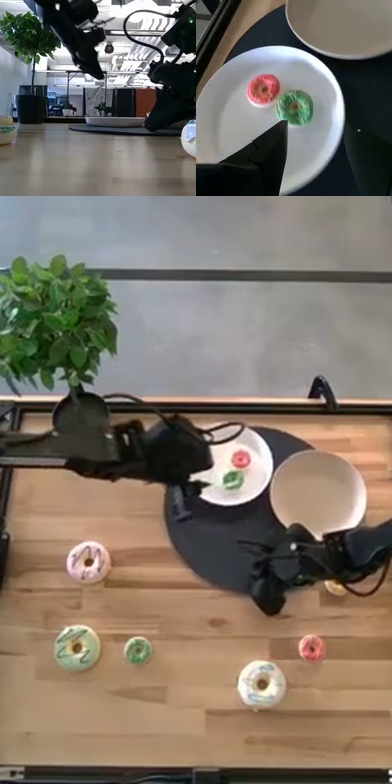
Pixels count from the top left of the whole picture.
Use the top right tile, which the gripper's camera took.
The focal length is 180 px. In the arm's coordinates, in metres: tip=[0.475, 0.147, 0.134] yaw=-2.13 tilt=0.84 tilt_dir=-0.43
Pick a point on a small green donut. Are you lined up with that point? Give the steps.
Small green donut: at (295, 107)
Where the gripper would land if lowered straight down: (326, 159)
Offset right in the image: about -0.035 m
Offset up in the image: about 0.062 m
Image right, in the arm's axes = (cos(yaw), sin(yaw)) = (cos(-2.13), sin(-2.13)) = (-0.531, -0.848)
Image up, in the arm's axes = (-sin(yaw), cos(yaw)) = (0.848, -0.531)
Move = offset right * image right + offset up * image up = -0.035 * (-0.531, -0.848) + 0.062 * (0.848, -0.531) = (0.071, -0.003) m
Goal = tip + move = (0.475, 0.147) + (0.071, -0.003) = (0.546, 0.144) m
Length of the move = sqrt(0.071^2 + (-0.003)^2) = 0.071 m
Lined up (within 0.02 m)? 0.071 >= 0.02, so no
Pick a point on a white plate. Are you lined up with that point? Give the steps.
White plate: at (232, 125)
Where the gripper would land if lowered straight down: (326, 159)
Offset right in the image: about -0.122 m
Offset up in the image: about 0.045 m
Image right, in the arm's axes = (cos(yaw), sin(yaw)) = (cos(-2.13), sin(-2.13)) = (-0.531, -0.848)
Image up, in the arm's axes = (-sin(yaw), cos(yaw)) = (0.848, -0.531)
Move = offset right * image right + offset up * image up = -0.122 * (-0.531, -0.848) + 0.045 * (0.848, -0.531) = (0.103, 0.080) m
Goal = tip + move = (0.475, 0.147) + (0.103, 0.080) = (0.578, 0.227) m
Length of the move = sqrt(0.103^2 + 0.080^2) = 0.130 m
Lined up (within 0.02 m)? 0.130 >= 0.02, so no
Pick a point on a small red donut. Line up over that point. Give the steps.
Small red donut: at (263, 90)
Where the gripper would land if lowered straight down: (326, 159)
Offset right in the image: about -0.081 m
Offset up in the image: about 0.092 m
Image right, in the arm's axes = (cos(yaw), sin(yaw)) = (cos(-2.13), sin(-2.13)) = (-0.531, -0.848)
Image up, in the arm's axes = (-sin(yaw), cos(yaw)) = (0.848, -0.531)
Move = offset right * image right + offset up * image up = -0.081 * (-0.531, -0.848) + 0.092 * (0.848, -0.531) = (0.121, 0.020) m
Goal = tip + move = (0.475, 0.147) + (0.121, 0.020) = (0.596, 0.167) m
Length of the move = sqrt(0.121^2 + 0.020^2) = 0.123 m
Lined up already (within 0.02 m)? 0.123 >= 0.02, so no
